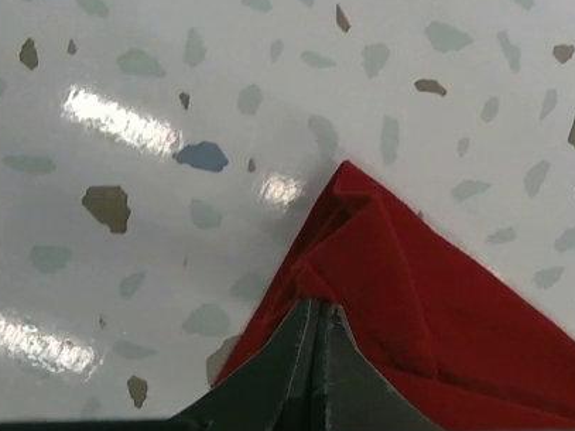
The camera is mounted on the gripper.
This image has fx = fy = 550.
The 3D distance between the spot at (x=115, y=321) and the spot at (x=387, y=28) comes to 0.155 metres.
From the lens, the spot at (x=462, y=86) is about 0.225 metres away.
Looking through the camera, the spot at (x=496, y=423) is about 0.225 metres away.
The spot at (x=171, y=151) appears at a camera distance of 0.212 metres.
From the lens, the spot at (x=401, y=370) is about 0.221 metres away.
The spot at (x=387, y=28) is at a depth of 0.219 metres.
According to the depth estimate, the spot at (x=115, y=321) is 0.213 metres from the camera.
